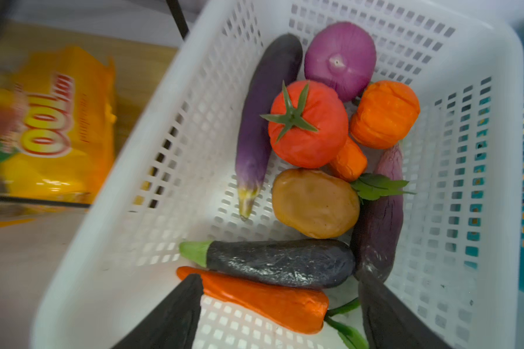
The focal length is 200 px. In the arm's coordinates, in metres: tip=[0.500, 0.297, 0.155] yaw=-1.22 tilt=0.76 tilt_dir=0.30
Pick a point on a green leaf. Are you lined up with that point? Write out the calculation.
Green leaf: at (349, 337)
Where the gripper would land if lowered straight down: (270, 258)
Offset right in the picture: about 0.067 m
Offset up in the picture: about -0.058 m
Picture right, in the arm's axes = (cos(yaw), sin(yaw)) = (cos(-1.22), sin(-1.22)) = (0.344, -0.939)
Picture up, in the arm's axes = (-sin(yaw), cos(yaw)) = (0.939, 0.344)
Move = offset right * picture right + offset up * picture up = 0.067 * (0.344, -0.939) + (-0.058) * (0.939, 0.344) = (-0.031, -0.083) m
New position = tip + move = (0.500, 0.297) + (-0.031, -0.083) = (0.469, 0.214) m
Length of the move = sqrt((-0.031)^2 + (-0.083)^2) = 0.089 m
Lined up (within 0.02 m)? 0.089 >= 0.02, so no
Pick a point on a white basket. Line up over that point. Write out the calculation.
White basket: at (166, 200)
Where the gripper would land if lowered straight down: (270, 258)
Offset right in the picture: about -0.086 m
Offset up in the picture: about 0.045 m
Picture right, in the arm's axes = (cos(yaw), sin(yaw)) = (cos(-1.22), sin(-1.22)) = (0.344, -0.939)
Picture up, in the arm's axes = (-sin(yaw), cos(yaw)) = (0.939, 0.344)
Move = offset right * picture right + offset up * picture up = -0.086 * (0.344, -0.939) + 0.045 * (0.939, 0.344) = (0.013, 0.096) m
New position = tip + move = (0.500, 0.297) + (0.013, 0.096) = (0.513, 0.393) m
Length of the move = sqrt(0.013^2 + 0.096^2) = 0.097 m
Already lined up (within 0.02 m)? 0.097 >= 0.02, so no
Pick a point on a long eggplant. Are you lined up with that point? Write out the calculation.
Long eggplant: at (277, 68)
Where the gripper would land if lowered straight down: (270, 258)
Offset right in the picture: about 0.007 m
Offset up in the picture: about 0.181 m
Picture right, in the arm's axes = (cos(yaw), sin(yaw)) = (cos(-1.22), sin(-1.22)) = (0.344, -0.939)
Picture up, in the arm's axes = (-sin(yaw), cos(yaw)) = (0.939, 0.344)
Move = offset right * picture right + offset up * picture up = 0.007 * (0.344, -0.939) + 0.181 * (0.939, 0.344) = (0.172, 0.056) m
New position = tip + move = (0.500, 0.297) + (0.172, 0.056) = (0.672, 0.353) m
Length of the move = sqrt(0.172^2 + 0.056^2) = 0.181 m
Lined up (within 0.02 m)? 0.181 >= 0.02, so no
